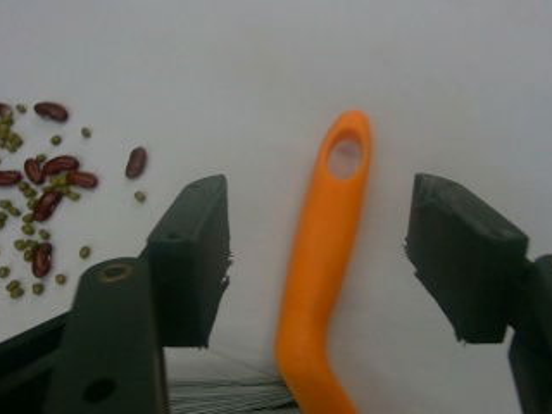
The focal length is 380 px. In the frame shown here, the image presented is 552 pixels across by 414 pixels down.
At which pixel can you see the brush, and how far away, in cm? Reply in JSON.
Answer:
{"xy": [325, 250], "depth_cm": 14.9}

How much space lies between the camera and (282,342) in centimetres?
14.1

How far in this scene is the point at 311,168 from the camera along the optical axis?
0.178 m

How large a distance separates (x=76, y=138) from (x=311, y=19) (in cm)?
14.1

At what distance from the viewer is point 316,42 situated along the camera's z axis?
0.666 feet

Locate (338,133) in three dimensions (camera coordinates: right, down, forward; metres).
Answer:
(0.028, -0.033, 0.167)

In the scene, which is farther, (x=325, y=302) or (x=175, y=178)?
(x=175, y=178)

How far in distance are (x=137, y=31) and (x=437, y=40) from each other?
16.7 centimetres

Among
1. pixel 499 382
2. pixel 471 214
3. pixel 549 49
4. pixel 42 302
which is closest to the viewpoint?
pixel 471 214

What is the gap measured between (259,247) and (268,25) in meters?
0.128

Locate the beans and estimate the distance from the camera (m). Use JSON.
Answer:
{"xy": [4, 178], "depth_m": 0.186}

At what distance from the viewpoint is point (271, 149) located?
0.183 meters

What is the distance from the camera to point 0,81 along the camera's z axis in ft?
0.693

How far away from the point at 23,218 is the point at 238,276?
106mm

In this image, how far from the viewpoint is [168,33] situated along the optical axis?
0.214 meters

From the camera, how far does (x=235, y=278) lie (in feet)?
0.535

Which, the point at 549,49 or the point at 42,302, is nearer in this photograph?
the point at 42,302

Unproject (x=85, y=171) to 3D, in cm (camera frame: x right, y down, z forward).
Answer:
(-9.3, -1.7, 18.7)

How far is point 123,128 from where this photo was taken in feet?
0.638
